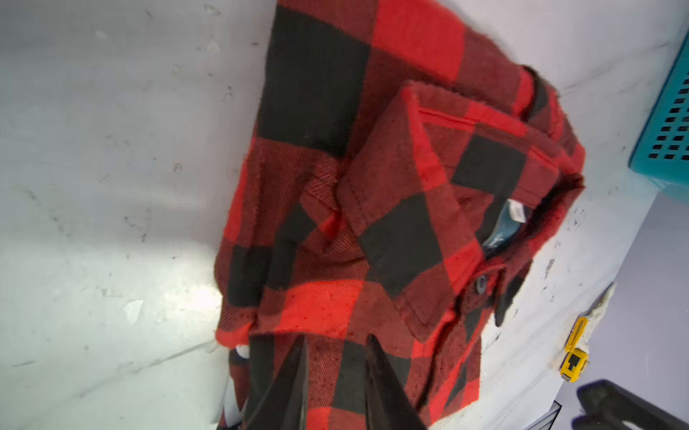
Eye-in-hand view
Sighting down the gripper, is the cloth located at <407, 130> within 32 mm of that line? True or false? false
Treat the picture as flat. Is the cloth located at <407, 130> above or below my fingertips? above
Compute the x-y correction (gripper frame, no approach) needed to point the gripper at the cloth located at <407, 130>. right 25 mm, up 73 mm
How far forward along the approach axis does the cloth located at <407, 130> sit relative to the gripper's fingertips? 27 mm
